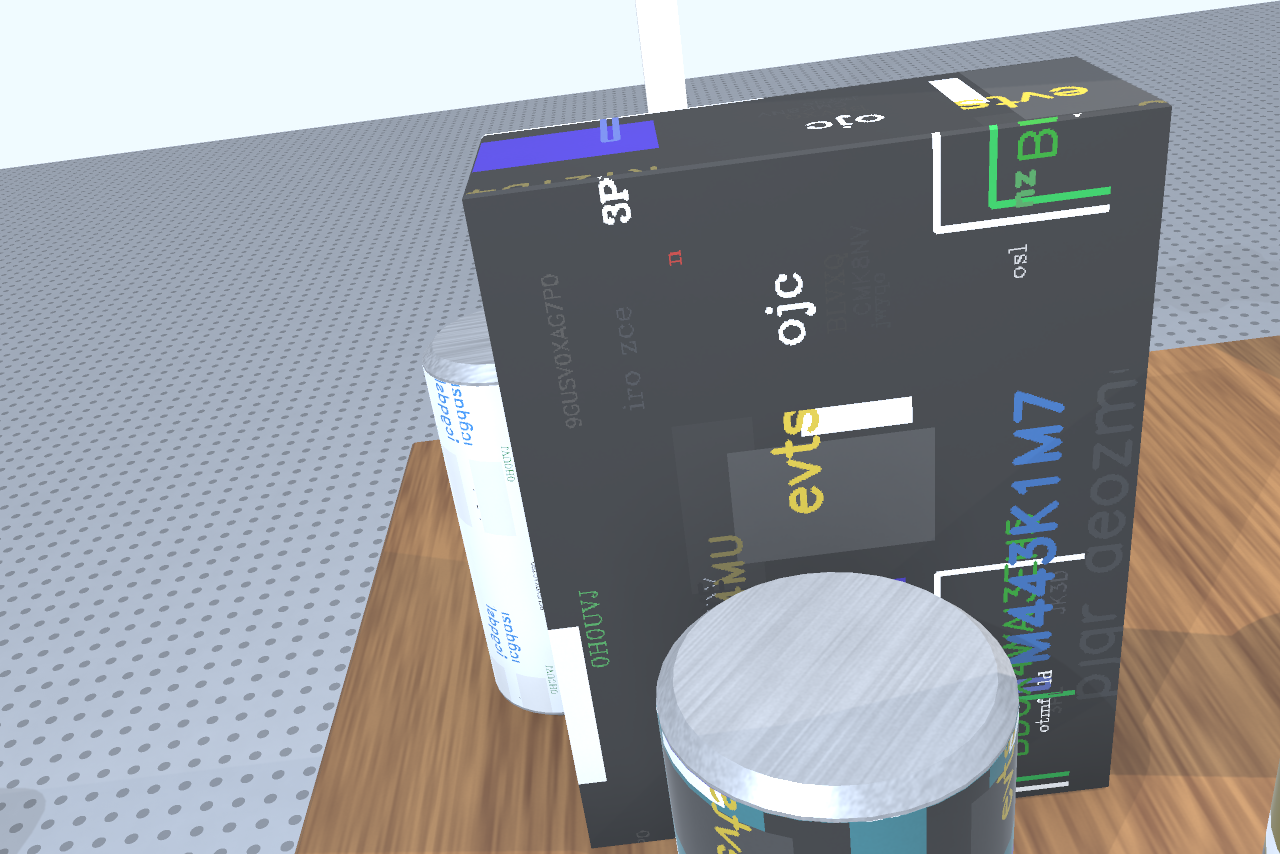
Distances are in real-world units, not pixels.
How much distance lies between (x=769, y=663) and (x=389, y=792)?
185 mm

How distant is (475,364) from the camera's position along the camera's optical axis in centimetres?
33.8

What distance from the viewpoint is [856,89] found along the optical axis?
0.961 feet

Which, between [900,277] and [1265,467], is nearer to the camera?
[900,277]

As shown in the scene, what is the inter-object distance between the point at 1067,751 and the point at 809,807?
0.512 ft

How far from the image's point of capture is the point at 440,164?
3.985m

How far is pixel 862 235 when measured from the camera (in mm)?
260

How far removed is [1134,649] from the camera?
1.292 feet

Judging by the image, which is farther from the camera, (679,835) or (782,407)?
(782,407)

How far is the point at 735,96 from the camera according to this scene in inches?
170.75

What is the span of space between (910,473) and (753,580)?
4.9 centimetres

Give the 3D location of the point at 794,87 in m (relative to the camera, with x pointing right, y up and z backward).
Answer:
(0.577, 1.268, -4.349)

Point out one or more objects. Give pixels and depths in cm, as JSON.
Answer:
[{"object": "box", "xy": [829, 380], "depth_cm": 27.6}]

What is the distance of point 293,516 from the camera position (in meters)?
2.002

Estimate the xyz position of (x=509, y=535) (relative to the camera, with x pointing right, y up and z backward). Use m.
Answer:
(-0.040, -0.034, -0.361)

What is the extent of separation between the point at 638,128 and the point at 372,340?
245.6cm

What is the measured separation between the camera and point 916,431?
0.284 metres

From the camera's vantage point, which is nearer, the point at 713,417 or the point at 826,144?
the point at 826,144
